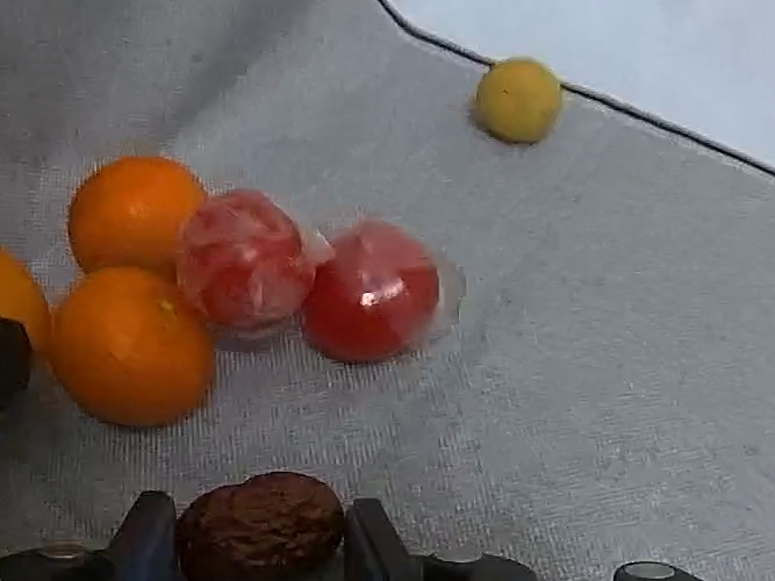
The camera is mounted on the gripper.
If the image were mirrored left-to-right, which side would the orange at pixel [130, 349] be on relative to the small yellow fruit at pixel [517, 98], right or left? right
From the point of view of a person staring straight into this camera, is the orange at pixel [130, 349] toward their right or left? right
